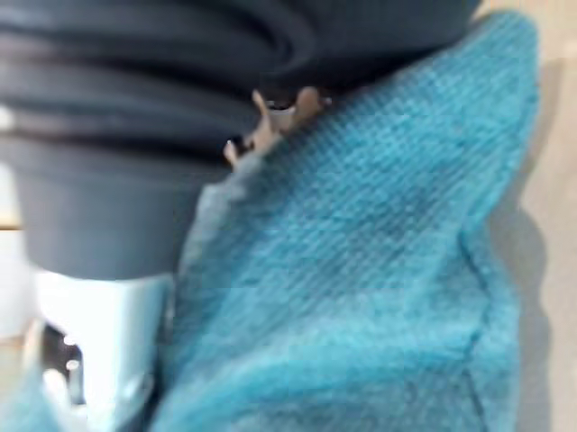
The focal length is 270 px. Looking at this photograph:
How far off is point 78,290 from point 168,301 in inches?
0.96

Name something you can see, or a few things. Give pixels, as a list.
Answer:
- teal cushion [379, 253]

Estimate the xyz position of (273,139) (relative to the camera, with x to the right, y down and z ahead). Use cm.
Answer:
(-0.3, -3.4, 10.6)

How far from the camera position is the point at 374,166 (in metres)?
0.091

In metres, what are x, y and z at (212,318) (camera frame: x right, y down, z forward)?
(-0.022, 0.029, 0.086)

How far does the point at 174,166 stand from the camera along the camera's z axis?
2.52 inches

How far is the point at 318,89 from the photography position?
105 mm

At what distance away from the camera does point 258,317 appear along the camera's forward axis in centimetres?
8.4

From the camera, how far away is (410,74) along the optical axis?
3.69 inches

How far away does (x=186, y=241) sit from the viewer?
8.5 cm

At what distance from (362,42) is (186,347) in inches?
4.54

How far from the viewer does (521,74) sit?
97 millimetres

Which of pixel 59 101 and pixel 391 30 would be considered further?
pixel 391 30

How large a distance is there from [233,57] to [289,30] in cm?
1.7

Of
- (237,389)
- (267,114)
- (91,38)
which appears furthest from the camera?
(267,114)

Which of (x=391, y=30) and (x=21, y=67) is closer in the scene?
(x=21, y=67)

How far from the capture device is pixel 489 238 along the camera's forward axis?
118 millimetres
